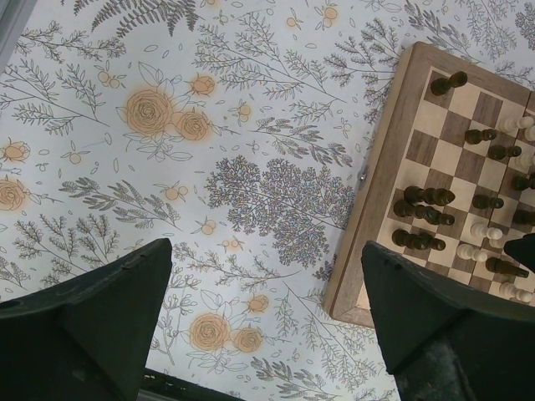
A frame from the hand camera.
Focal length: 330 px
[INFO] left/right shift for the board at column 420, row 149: 15.4 centimeters to the right.
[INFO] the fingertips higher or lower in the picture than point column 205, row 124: Lower.
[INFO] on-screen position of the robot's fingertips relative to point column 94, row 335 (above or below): Above.
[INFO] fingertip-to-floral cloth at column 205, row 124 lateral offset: 5.9 centimeters to the left.
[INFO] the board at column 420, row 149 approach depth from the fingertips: 17.1 centimeters.
